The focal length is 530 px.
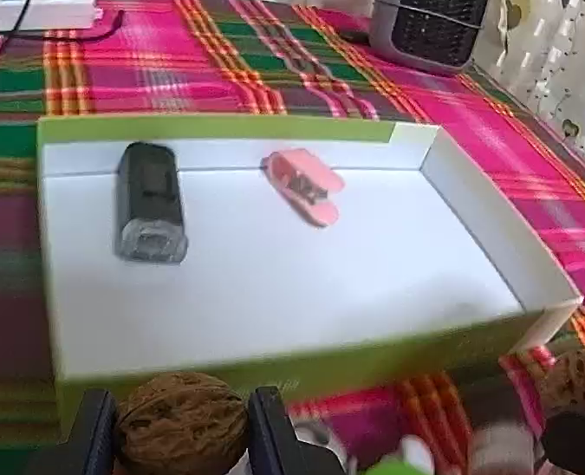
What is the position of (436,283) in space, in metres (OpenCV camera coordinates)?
(0.075, 0.022, 0.270)

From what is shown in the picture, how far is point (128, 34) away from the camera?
1.350 feet

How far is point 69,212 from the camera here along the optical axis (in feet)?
0.761

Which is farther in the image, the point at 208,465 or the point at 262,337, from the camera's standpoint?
the point at 262,337

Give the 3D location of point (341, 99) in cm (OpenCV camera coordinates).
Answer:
(3.9, -10.4, 39.7)

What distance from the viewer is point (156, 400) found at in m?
0.106

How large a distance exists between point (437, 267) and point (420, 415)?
9.6cm

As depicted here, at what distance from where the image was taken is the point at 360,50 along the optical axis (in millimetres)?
518

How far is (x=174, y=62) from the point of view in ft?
1.256

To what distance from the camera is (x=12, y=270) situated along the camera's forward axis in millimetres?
199

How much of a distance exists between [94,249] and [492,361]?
19.2cm

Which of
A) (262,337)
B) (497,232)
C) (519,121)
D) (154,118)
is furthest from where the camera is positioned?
(519,121)

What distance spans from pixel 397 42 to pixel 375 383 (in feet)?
1.245

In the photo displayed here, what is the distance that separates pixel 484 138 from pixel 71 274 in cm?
36.1

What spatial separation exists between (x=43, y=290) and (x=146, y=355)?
0.052m

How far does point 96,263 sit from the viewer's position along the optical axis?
0.706 feet

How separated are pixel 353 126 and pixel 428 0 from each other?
0.252 metres

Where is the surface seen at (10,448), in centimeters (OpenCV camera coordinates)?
(-8.9, 6.9, 14.6)

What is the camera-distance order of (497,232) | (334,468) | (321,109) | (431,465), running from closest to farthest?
(334,468)
(431,465)
(497,232)
(321,109)

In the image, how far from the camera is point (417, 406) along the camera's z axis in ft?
0.685

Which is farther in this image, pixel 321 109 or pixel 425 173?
pixel 321 109

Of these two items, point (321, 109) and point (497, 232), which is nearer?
point (497, 232)

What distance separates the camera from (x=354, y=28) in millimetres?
569
